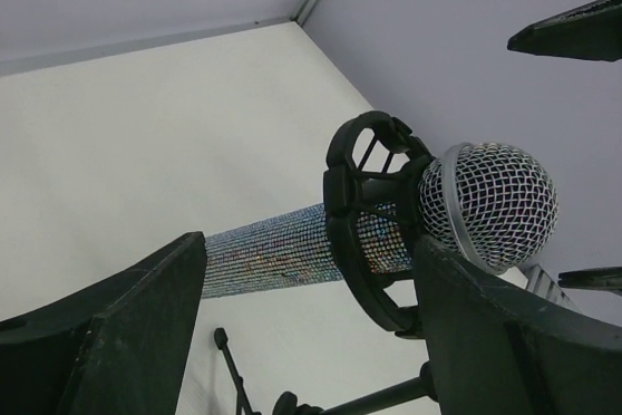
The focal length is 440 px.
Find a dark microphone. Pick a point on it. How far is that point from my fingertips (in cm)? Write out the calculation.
Where the fingertips would meet: pixel (306, 246), depth: about 14.9 cm
Dark microphone: pixel (484, 198), depth: about 15.1 cm
Ahead = object depth - fingertip depth = 15.1 - 14.9 = 0.2 cm
Right of the fingertips: about 6.2 cm
Down from the fingertips: about -1.6 cm
Distance = sqrt(ahead^2 + right^2 + down^2) = sqrt(0.2^2 + 6.2^2 + (-1.6)^2) = 6.4 cm
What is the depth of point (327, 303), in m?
0.561
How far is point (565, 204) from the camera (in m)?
0.801
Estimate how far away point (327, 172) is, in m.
0.168
